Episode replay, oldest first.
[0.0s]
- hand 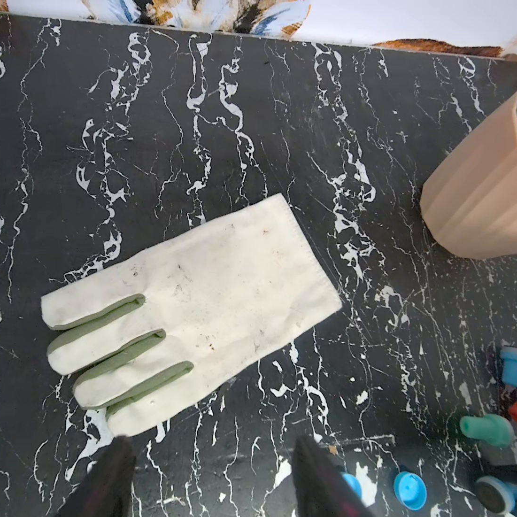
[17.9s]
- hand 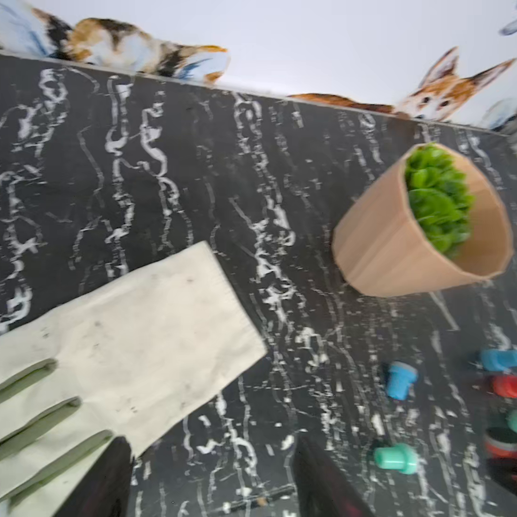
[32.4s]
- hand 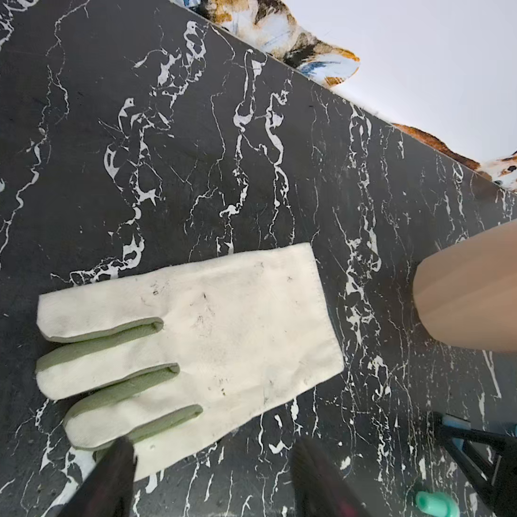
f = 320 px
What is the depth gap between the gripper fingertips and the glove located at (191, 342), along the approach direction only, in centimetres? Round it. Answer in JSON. {"estimate_cm": 14}
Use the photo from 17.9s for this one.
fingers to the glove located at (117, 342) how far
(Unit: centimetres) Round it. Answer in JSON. {"estimate_cm": 20}
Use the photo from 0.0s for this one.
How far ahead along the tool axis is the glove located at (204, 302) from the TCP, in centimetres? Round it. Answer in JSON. {"estimate_cm": 19}
